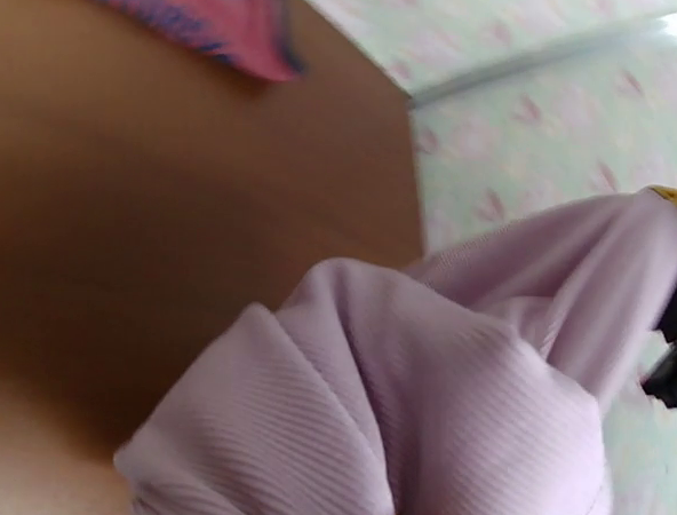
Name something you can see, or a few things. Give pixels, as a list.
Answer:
- ribbed cloth (403,416)

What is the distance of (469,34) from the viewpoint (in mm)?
736

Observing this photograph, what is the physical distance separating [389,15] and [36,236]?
0.636m

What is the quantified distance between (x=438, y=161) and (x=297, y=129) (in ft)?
1.329

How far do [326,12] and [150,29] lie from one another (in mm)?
397

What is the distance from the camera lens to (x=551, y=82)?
0.758m

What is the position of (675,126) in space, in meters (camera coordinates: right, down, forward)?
(0.546, -0.229, 0.616)

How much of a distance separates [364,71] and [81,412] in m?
0.609

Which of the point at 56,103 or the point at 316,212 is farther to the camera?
the point at 316,212

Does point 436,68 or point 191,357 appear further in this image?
point 436,68

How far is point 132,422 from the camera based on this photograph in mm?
283

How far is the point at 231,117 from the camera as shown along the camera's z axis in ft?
1.423

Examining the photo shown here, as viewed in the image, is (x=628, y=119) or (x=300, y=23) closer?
(x=300, y=23)

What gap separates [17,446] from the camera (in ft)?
0.695

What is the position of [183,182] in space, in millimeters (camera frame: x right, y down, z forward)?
(-125, -61, 371)

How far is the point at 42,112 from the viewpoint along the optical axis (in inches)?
10.66

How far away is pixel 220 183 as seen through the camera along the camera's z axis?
0.406m

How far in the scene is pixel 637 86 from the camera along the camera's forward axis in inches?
26.15
